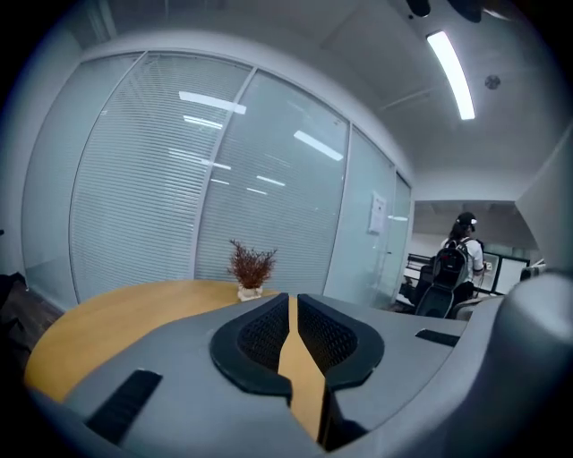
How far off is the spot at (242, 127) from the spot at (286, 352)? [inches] roughly 44.9 in
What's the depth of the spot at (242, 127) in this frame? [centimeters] roughly 73.5 cm
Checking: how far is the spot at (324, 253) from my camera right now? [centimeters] roughly 111.0 cm
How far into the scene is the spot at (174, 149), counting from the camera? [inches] roughly 22.7 in
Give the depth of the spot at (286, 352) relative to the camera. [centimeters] roughly 30.3 cm
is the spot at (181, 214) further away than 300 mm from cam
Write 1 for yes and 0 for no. 1
